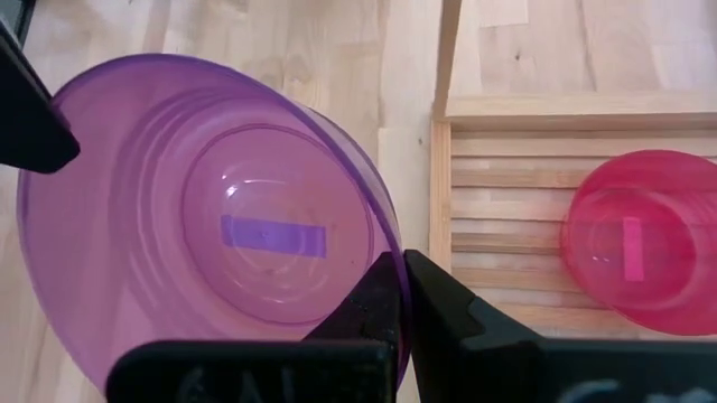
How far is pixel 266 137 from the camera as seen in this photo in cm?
12.0

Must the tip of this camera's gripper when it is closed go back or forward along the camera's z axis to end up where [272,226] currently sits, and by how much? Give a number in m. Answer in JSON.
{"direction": "forward", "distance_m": 0.022}

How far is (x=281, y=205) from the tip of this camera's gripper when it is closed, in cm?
4.7

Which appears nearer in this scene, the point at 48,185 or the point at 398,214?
the point at 48,185

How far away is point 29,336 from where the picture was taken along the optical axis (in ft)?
1.09

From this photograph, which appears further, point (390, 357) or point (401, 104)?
point (401, 104)

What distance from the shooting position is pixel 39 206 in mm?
105

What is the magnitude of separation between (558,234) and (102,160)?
292 millimetres

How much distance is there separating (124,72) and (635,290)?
325 mm

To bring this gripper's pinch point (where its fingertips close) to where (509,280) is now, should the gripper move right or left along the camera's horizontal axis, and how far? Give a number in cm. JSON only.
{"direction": "right", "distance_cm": 10.5}

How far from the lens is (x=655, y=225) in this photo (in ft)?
0.88

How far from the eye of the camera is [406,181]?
0.31 m

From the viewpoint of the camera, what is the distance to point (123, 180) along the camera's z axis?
4.71 inches

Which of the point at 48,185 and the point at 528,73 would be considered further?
the point at 528,73

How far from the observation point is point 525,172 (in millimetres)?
296

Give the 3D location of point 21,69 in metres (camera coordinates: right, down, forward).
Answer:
(-0.074, -0.030, 0.079)

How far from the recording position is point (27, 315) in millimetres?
338

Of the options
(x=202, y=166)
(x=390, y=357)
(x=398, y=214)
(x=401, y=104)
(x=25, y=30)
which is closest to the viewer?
(x=390, y=357)

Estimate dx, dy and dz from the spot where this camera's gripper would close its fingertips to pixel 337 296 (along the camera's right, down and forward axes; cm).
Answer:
(-1.8, 1.4, 2.0)

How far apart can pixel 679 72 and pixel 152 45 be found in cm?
50.8

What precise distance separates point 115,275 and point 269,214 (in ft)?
0.19

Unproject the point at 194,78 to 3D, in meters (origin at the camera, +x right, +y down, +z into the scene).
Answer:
(-0.046, -0.035, 0.101)

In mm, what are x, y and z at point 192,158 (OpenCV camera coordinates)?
(-58, -16, 125)

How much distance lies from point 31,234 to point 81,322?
0.108 ft

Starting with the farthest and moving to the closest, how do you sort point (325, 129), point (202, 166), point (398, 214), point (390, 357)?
point (398, 214)
point (202, 166)
point (325, 129)
point (390, 357)

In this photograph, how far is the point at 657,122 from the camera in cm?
27.8

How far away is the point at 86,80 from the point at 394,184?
0.24 metres
